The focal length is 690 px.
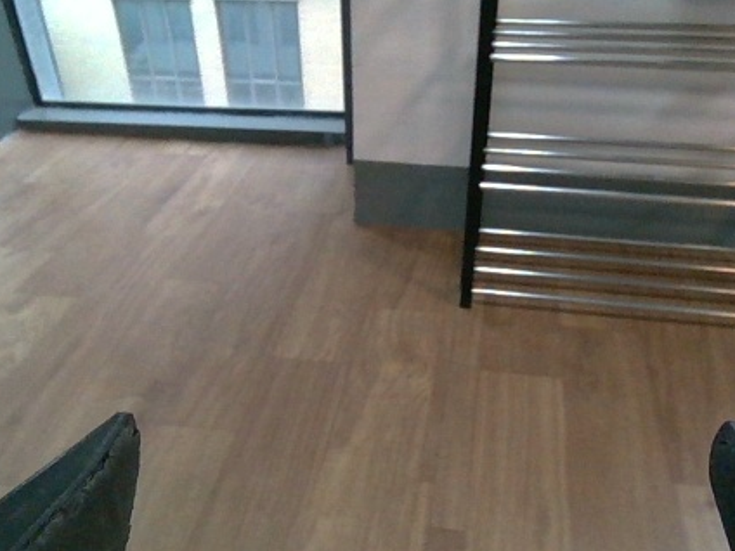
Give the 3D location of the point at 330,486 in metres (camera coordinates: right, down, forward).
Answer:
(-0.040, 0.225, 0.733)

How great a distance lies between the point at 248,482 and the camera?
0.740m

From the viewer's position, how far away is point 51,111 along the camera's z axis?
1720 millimetres

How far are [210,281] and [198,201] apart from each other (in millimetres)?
292

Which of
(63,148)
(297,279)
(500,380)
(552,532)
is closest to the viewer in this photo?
(552,532)

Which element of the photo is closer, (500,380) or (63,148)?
(500,380)

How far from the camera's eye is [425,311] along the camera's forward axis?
1.009 meters

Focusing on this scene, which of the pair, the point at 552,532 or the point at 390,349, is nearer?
the point at 552,532

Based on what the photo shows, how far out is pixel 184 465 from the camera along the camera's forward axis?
0.760 metres

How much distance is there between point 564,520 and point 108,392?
0.560 meters

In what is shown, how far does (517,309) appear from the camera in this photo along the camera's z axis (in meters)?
1.009

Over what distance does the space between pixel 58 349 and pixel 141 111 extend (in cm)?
93.6

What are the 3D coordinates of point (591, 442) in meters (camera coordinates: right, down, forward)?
(0.255, 0.190, 0.778)

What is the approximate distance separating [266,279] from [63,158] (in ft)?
2.344

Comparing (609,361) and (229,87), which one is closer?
(609,361)

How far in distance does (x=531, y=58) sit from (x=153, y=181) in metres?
0.853

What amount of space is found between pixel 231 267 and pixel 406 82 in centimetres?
40.2

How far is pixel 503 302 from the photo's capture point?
40.26 inches

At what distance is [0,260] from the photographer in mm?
1140

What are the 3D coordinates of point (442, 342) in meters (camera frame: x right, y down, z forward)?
(0.103, 0.091, 0.941)

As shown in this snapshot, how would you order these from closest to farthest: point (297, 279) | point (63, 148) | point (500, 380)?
1. point (500, 380)
2. point (297, 279)
3. point (63, 148)

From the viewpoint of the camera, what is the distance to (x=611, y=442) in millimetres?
778

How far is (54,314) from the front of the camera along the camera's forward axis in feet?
3.305
